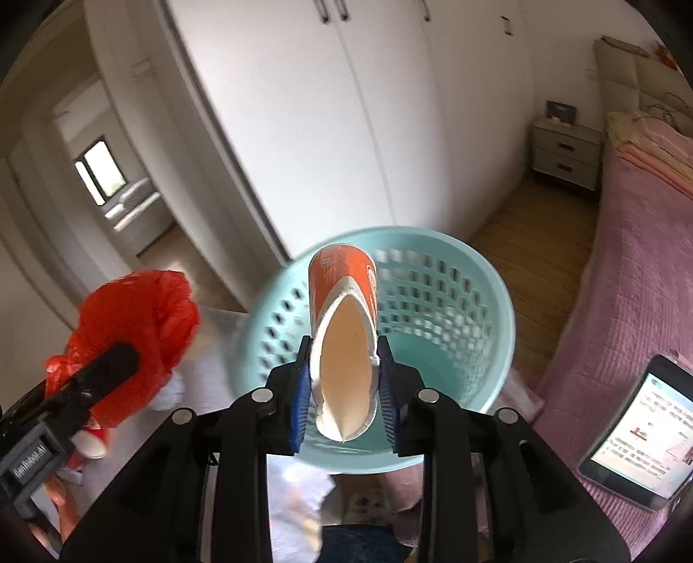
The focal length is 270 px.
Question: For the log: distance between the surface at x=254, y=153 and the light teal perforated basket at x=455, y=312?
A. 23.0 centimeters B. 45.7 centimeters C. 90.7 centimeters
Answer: B

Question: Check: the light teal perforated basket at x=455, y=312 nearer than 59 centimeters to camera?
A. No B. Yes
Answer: B

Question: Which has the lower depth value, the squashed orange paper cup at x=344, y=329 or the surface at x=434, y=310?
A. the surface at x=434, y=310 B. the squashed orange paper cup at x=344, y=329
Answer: B

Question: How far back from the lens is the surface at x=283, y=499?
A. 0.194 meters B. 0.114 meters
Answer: A

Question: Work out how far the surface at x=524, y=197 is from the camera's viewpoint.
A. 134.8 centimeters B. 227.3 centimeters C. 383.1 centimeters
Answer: A

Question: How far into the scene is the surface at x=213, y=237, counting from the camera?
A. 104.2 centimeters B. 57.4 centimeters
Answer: A

